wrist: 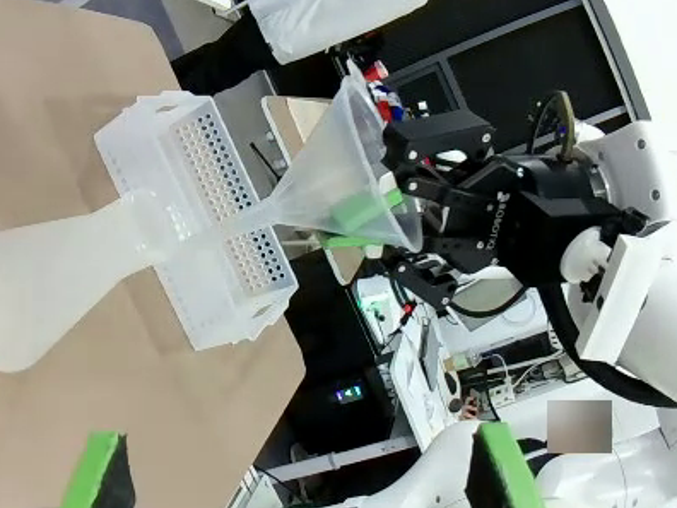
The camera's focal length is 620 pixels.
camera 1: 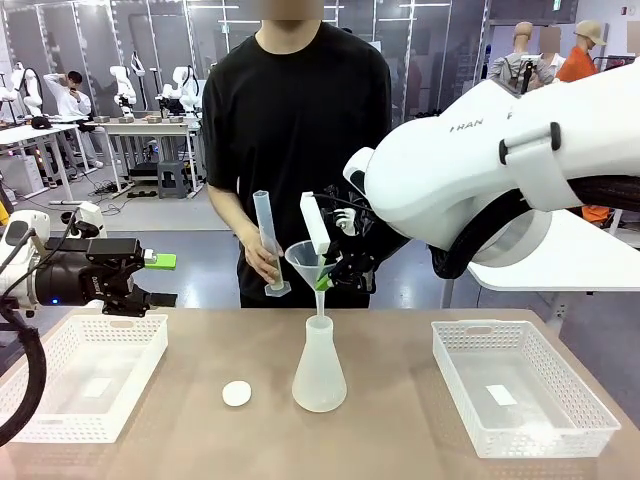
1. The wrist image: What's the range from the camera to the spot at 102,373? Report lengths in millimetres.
509 millimeters
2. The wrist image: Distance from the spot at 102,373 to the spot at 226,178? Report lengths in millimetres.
383 millimeters
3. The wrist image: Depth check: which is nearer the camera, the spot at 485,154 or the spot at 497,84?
the spot at 485,154
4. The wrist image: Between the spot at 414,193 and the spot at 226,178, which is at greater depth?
the spot at 226,178
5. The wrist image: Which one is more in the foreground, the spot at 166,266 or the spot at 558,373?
the spot at 166,266
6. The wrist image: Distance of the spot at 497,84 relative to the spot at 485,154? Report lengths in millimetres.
4554 millimeters
